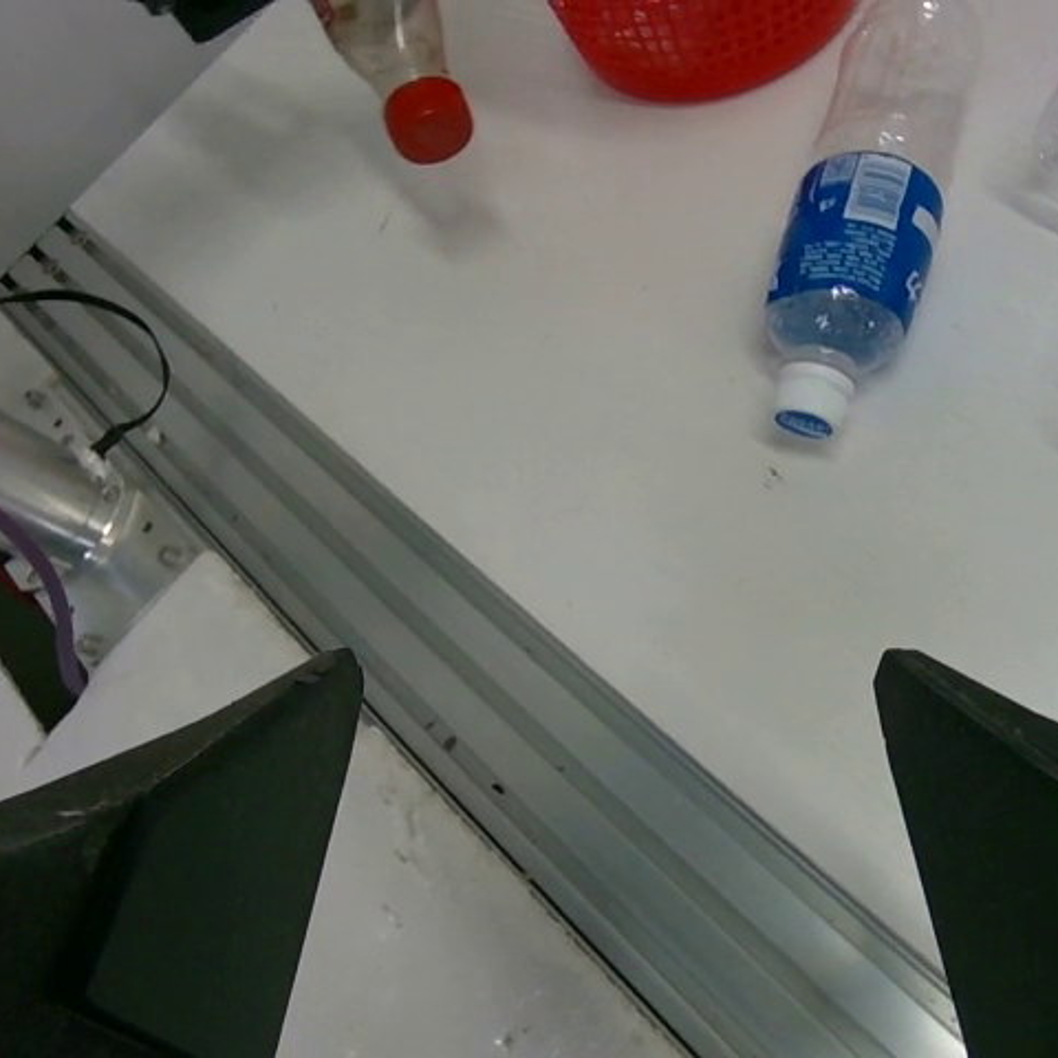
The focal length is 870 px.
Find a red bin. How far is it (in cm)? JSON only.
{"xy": [655, 49], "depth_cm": 45.3}
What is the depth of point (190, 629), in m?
0.432
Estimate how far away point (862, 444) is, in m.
0.377
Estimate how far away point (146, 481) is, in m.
0.488
